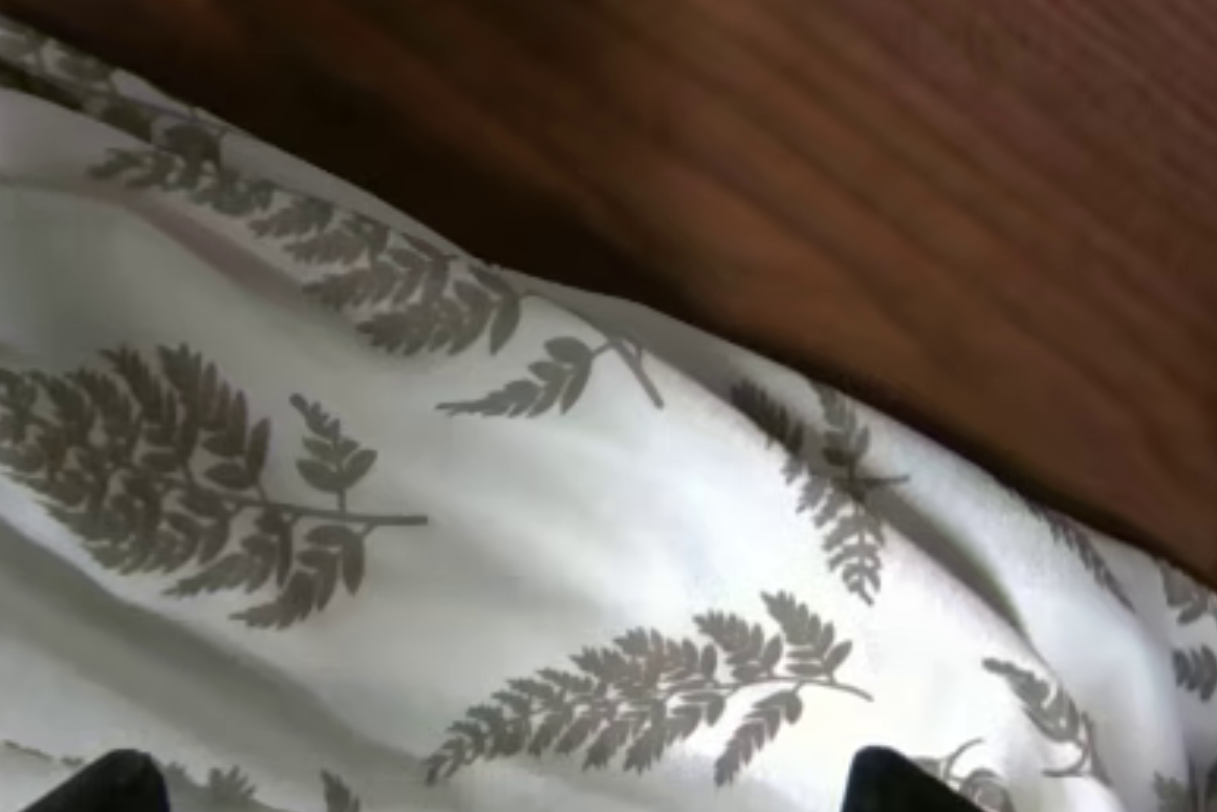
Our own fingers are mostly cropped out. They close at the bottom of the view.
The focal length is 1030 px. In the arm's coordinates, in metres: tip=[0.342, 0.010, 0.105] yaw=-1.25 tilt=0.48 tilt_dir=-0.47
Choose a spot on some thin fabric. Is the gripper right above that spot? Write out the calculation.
Thin fabric: pixel (33, 451)
Going straight down, the gripper lands at: (284, 554)
Offset right in the image ≈ -0.043 m
Offset up in the image ≈ 0.021 m
Image right, in the arm's axes = (cos(yaw), sin(yaw)) = (cos(-1.25), sin(-1.25)) = (0.315, -0.949)
Image up, in the arm's axes = (-sin(yaw), cos(yaw)) = (0.949, 0.315)
Move = offset right · image right + offset up · image up = -0.043 · (0.315, -0.949) + 0.021 · (0.949, 0.315) = (0.006, 0.047) m
Target = tip + move = (0.342, 0.010) + (0.006, 0.047) = (0.348, 0.057) m
Distance to move = √(0.006² + 0.047²) = 0.047 m
Lined up (within 0.02 m)? 0.047 ≥ 0.02, so no
